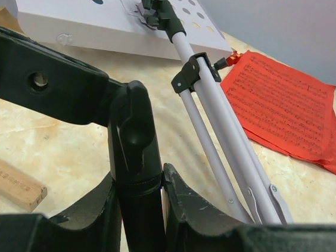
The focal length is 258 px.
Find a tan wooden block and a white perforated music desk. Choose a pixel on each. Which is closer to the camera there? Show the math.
Tan wooden block: pixel (7, 181), depth ≈ 25.1 cm
White perforated music desk: pixel (83, 18), depth ≈ 33.7 cm
Compare the depths: 25.1 < 33.7
Closer: tan wooden block
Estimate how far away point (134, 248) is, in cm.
12.1
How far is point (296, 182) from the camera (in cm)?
35.8
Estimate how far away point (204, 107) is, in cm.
30.1
